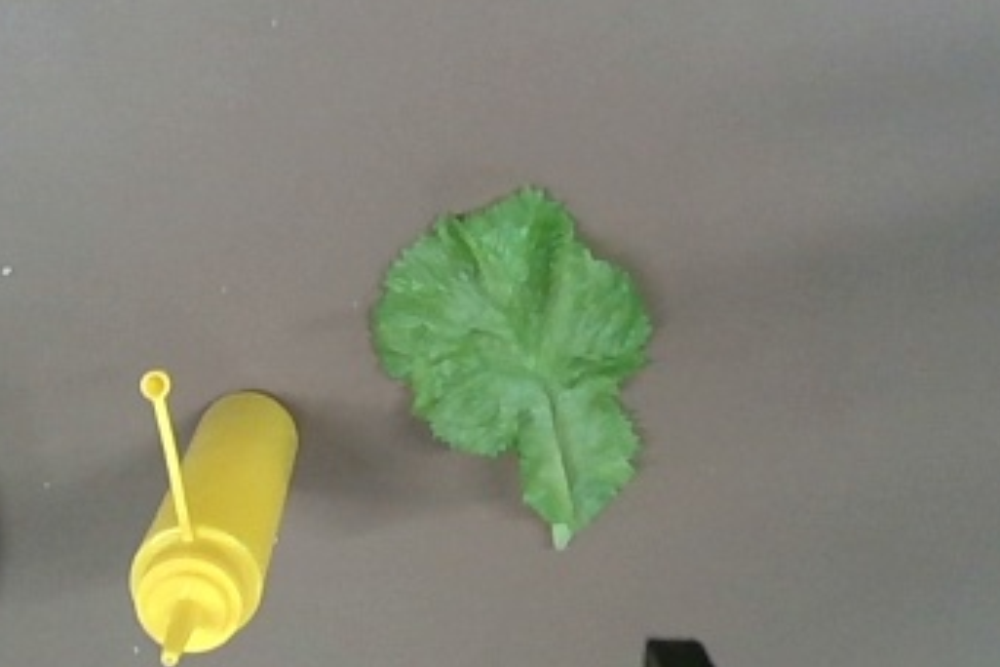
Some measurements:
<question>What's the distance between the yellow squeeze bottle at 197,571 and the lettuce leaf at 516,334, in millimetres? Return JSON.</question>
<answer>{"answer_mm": 188}</answer>
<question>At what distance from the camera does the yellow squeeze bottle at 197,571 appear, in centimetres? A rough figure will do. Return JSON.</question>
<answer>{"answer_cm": 39}</answer>
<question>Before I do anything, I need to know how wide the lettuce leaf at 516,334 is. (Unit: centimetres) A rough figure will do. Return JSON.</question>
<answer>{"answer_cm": 14}</answer>
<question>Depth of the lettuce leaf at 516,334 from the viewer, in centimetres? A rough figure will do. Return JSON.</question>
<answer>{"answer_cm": 51}</answer>
